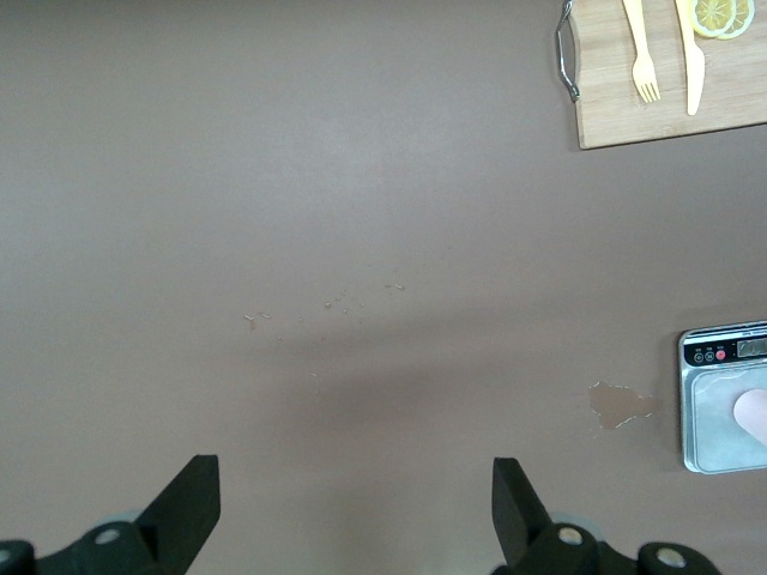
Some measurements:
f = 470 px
Give me the width of the wet stain at 616,406, please. Answer in a sentence.

The wet stain at 616,406 has a width of 5.8 cm.

Can u tell how long the wet stain at 616,406 is
Answer in a sentence.

The longest measurement of the wet stain at 616,406 is around 8.6 cm.

